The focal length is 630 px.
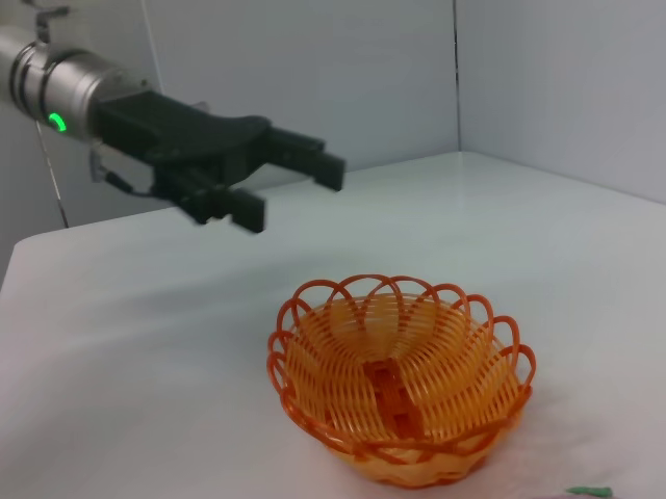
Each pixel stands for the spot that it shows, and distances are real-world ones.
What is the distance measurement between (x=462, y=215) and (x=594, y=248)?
0.486 feet

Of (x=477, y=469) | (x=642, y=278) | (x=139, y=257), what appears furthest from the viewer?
(x=139, y=257)

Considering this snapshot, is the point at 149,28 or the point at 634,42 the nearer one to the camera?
the point at 634,42

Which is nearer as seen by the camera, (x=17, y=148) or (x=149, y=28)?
(x=149, y=28)

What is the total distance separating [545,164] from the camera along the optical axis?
741 millimetres

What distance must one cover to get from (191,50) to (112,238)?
0.780 ft

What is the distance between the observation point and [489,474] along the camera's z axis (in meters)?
0.285

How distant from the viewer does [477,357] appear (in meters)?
0.337

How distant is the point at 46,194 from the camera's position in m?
1.045

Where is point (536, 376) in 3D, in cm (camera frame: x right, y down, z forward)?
(10.9, 7.0, 35.2)

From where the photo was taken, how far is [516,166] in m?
0.790

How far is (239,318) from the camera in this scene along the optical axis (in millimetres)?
465

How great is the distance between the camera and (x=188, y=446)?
0.329 metres

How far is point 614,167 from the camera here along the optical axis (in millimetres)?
644

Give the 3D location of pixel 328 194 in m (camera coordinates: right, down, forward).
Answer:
(-0.014, -0.069, 0.767)

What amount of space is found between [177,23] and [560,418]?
61.0cm

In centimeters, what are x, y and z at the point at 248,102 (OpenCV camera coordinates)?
(-11.3, -18.4, 78.1)

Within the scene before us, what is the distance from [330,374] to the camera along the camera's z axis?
0.351 metres

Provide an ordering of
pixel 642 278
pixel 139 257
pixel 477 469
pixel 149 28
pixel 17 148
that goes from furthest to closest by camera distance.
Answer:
pixel 17 148, pixel 149 28, pixel 139 257, pixel 642 278, pixel 477 469

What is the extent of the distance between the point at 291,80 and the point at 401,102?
154 millimetres

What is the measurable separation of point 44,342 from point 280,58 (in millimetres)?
457

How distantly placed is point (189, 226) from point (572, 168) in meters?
0.428
